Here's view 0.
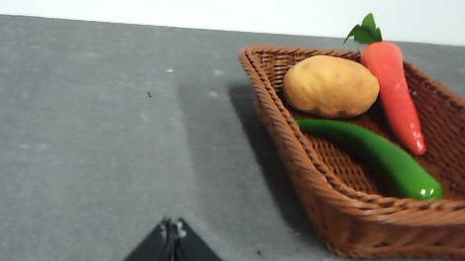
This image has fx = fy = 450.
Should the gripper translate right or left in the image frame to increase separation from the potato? Left
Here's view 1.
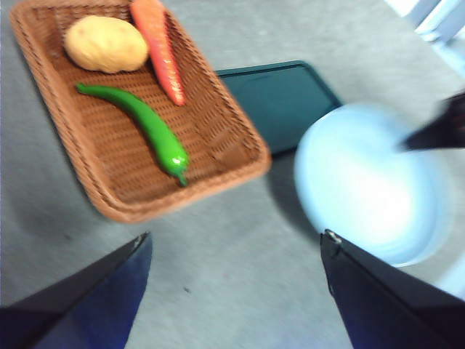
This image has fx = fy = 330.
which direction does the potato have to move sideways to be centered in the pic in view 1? Right
